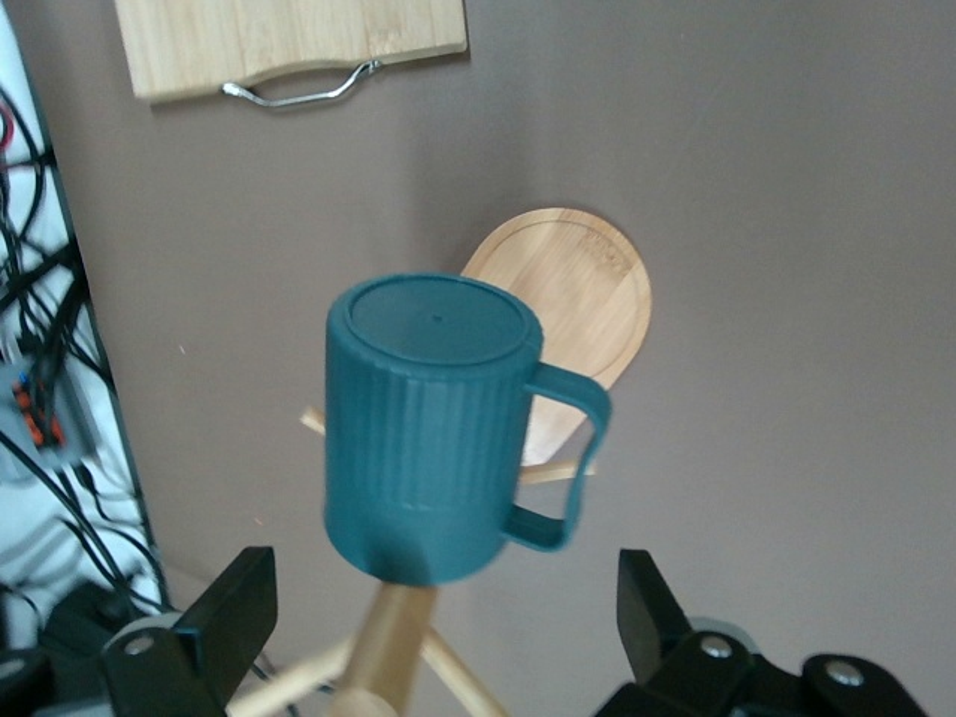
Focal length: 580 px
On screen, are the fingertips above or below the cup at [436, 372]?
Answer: In the picture, the fingertips are below the cup at [436, 372].
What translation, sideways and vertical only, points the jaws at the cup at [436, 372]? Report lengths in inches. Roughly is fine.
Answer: Lining up the fingers on the cup means moving them 0 in to the left and 2 in up.
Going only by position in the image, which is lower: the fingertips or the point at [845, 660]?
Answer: The point at [845, 660] is lower in the image.
